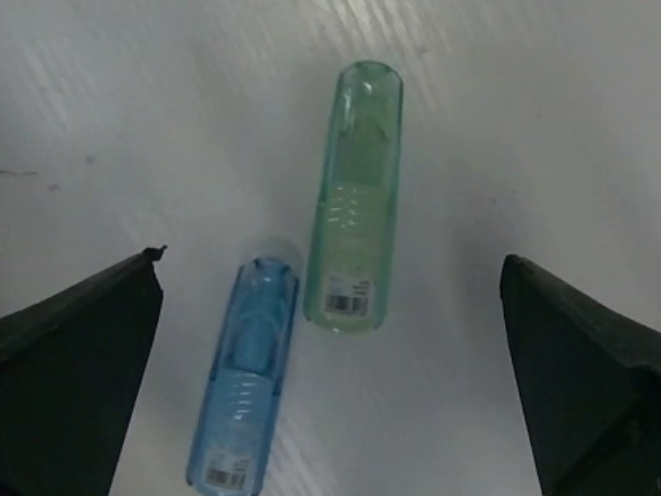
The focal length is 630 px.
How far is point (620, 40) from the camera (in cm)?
19.5
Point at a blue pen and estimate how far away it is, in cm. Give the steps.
Pixel: (231, 449)
Edge pixels: (211, 371), (281, 387)
Size in pixels = √((281 - 211)² + (387 - 371)²) = 72 px
Physical size ≈ 2.3 cm
Depth = focal length · physical size / size in pixels = 630 · 2.3 / 72 = 20.1 cm
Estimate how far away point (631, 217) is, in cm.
20.4
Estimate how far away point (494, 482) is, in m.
0.221
